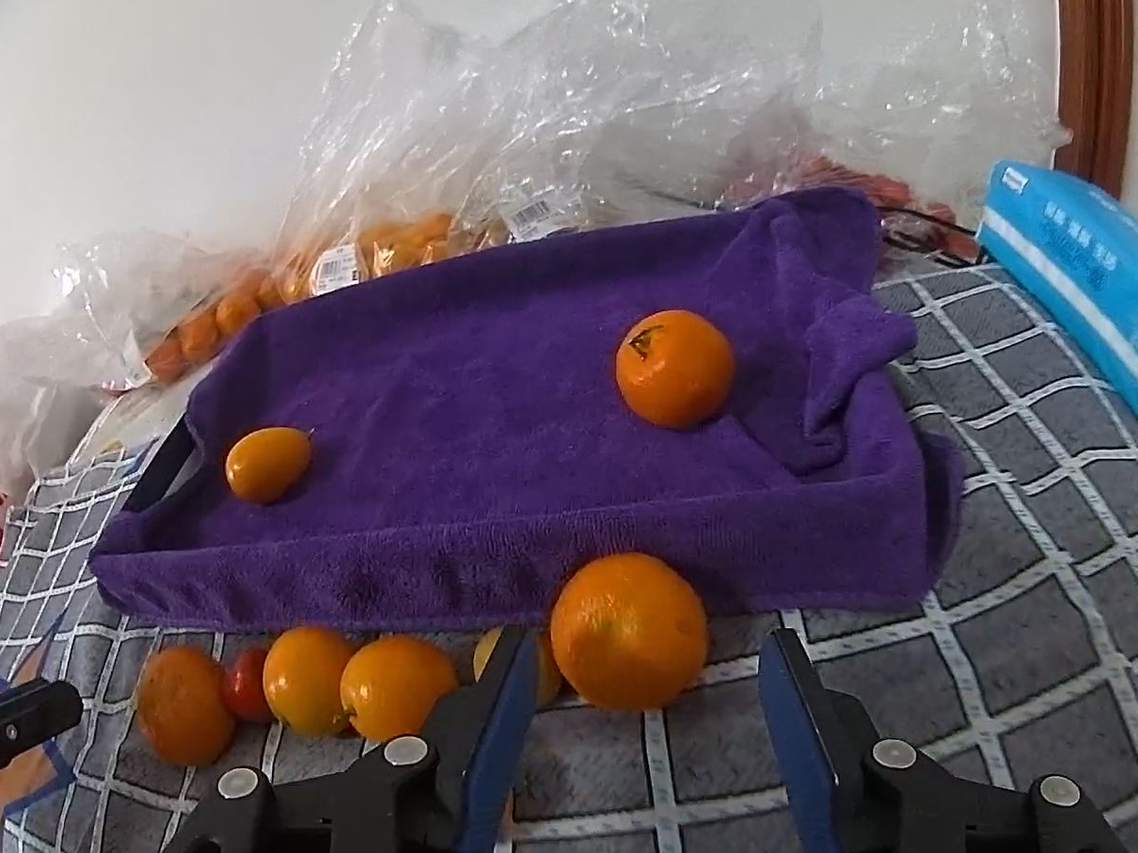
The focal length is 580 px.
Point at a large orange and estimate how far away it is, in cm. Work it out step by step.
Pixel: (630, 629)
Endpoints: (575, 573), (681, 693)
Span in the image = sqrt((681 - 575)^2 + (693 - 573)^2) = 160 px
Actual span: about 3.9 cm
Distance from the camera = focal length * actual span / span in the image = 580 * 3.9 / 160 = 14.1 cm
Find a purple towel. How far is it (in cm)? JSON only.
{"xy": [485, 380], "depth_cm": 25.6}
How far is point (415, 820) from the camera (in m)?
0.07
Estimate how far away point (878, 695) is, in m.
0.14
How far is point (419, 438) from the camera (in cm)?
23.4
